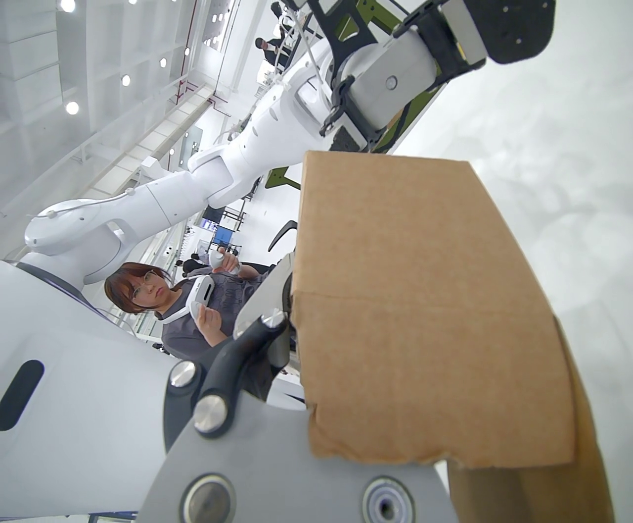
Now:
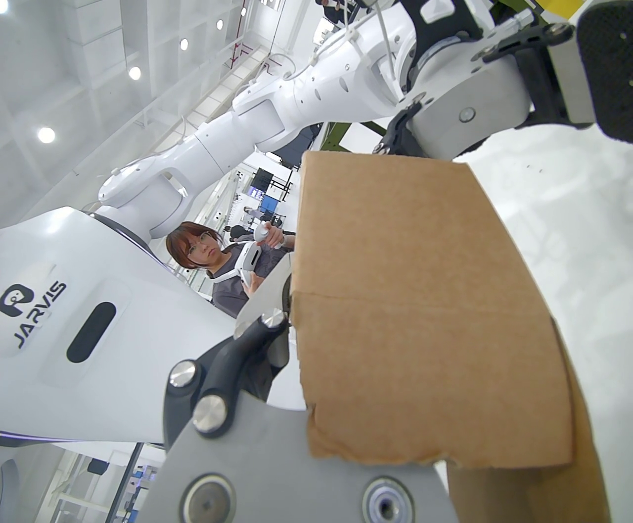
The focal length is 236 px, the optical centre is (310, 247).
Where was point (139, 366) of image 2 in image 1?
[74, 429]
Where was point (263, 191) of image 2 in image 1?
[216, 222]
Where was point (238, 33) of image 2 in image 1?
[182, 71]
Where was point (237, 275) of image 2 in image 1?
[189, 313]
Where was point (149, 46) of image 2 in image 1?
[87, 81]
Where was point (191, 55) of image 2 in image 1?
[134, 90]
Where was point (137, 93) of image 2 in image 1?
[74, 128]
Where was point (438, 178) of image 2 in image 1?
moved
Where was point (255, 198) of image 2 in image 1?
[208, 230]
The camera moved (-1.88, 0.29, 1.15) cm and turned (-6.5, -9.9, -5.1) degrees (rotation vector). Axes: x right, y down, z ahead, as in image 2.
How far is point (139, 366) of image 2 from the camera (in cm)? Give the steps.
Same point in image 1: (74, 429)
Lens distortion: too large to triangulate
Depth by eye ≈ 27.4 cm
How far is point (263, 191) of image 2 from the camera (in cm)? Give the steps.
Same point in image 1: (216, 222)
Lens distortion: small
Without the rotation = (216, 222) rotated by (6.5, 9.9, 5.1) degrees = (263, 190)
Shift in y = 190 − 191 = -1 px, too small to triangulate
Depth by eye ≈ 561.0 cm
